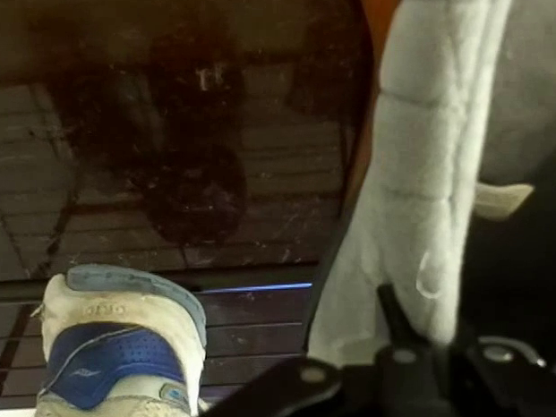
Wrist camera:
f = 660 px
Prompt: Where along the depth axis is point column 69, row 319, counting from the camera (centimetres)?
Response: 33.6 centimetres.

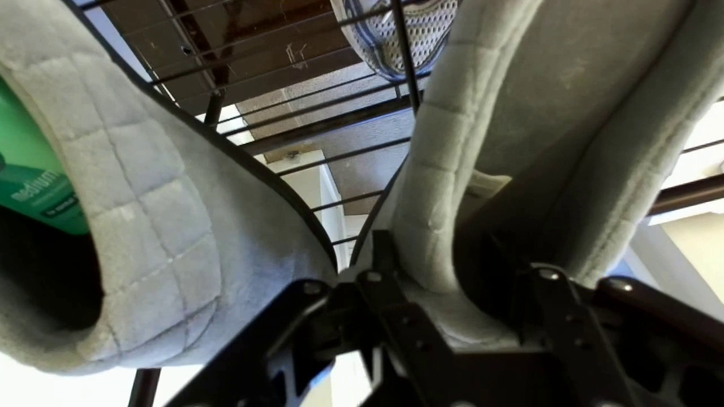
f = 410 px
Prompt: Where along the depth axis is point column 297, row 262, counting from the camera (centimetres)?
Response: 18.8 centimetres.

